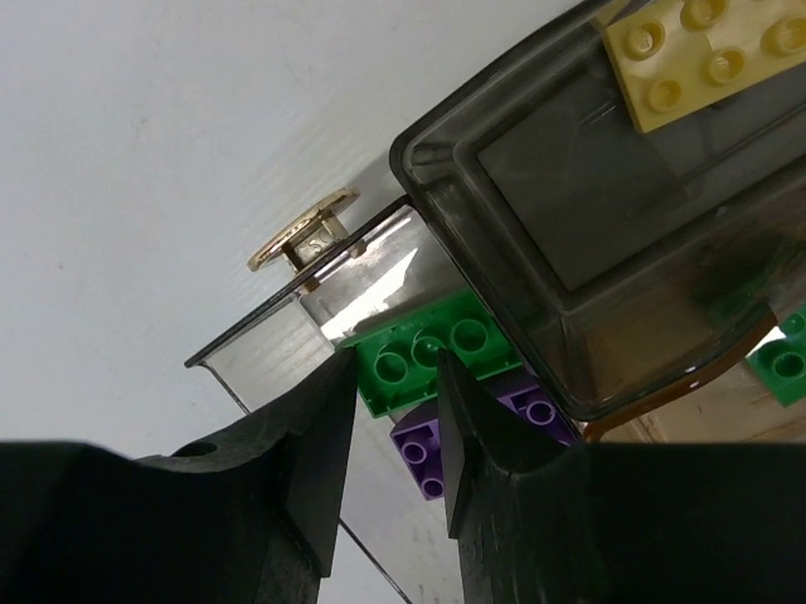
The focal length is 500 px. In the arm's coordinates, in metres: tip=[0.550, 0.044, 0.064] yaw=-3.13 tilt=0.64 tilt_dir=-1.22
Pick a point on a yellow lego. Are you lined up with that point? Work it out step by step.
Yellow lego: pixel (681, 55)
Going straight down, the gripper lands at: (416, 333)
Offset right in the picture ≈ 0.076 m
Offset up in the picture ≈ 0.087 m
Picture right, in the arm's axes = (cos(yaw), sin(yaw)) = (cos(-3.13), sin(-3.13)) = (-1.000, -0.012)
Picture up, in the arm's axes = (-sin(yaw), cos(yaw)) = (0.012, -1.000)
Move = offset right · picture right + offset up · picture up = 0.076 · (-1.000, -0.012) + 0.087 · (0.012, -1.000) = (-0.075, -0.088) m
New position = tip + move = (0.550, 0.044) + (-0.075, -0.088) = (0.475, -0.044) m
Length of the move = √((-0.075)² + (-0.088)²) = 0.116 m
Lined up (within 0.02 m)? 0.116 ≥ 0.02, so no
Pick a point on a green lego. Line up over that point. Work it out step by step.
Green lego: pixel (398, 351)
Going straight down, the gripper lands at: (416, 333)
Offset right in the picture ≈ -0.006 m
Offset up in the picture ≈ -0.007 m
Picture right, in the arm's axes = (cos(yaw), sin(yaw)) = (cos(-3.13), sin(-3.13)) = (-1.000, -0.012)
Picture up, in the arm's axes = (-sin(yaw), cos(yaw)) = (0.012, -1.000)
Move = offset right · picture right + offset up · picture up = -0.006 · (-1.000, -0.012) + (-0.007) · (0.012, -1.000) = (0.006, 0.007) m
New position = tip + move = (0.550, 0.044) + (0.006, 0.007) = (0.556, 0.051) m
Length of the move = √(0.006² + 0.007²) = 0.009 m
Lined up to begin with (within 0.02 m)? 0.009 < 0.02, so yes
